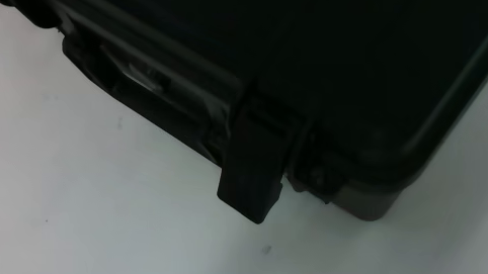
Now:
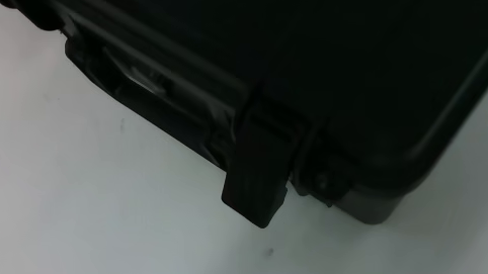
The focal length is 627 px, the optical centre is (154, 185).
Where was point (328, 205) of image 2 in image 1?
[325, 202]
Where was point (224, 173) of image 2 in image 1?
[220, 169]
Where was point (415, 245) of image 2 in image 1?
[413, 241]
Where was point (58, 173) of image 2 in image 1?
[56, 171]
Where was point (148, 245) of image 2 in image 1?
[146, 243]
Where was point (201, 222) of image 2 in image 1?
[199, 220]
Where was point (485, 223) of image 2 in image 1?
[483, 219]
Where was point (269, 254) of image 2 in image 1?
[267, 251]
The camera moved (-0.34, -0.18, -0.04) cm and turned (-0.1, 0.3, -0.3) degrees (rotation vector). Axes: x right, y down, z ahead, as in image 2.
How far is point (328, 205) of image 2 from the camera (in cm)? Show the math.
Same point in image 1: (325, 202)
Lens distortion: small
Corrected for the turn = (325, 202) rotated by (0.1, -0.3, 0.3) degrees = (321, 202)
Disparity in x = 321 - 328 = -7 px, too small to triangulate
Depth ≈ 32.7 cm
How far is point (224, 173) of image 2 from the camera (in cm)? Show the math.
Same point in image 1: (220, 169)
Lens distortion: small
Corrected for the turn = (220, 169) rotated by (0.1, -0.3, 0.3) degrees = (217, 168)
Disparity in x = 217 - 224 = -7 px, too small to triangulate
Depth ≈ 35.0 cm
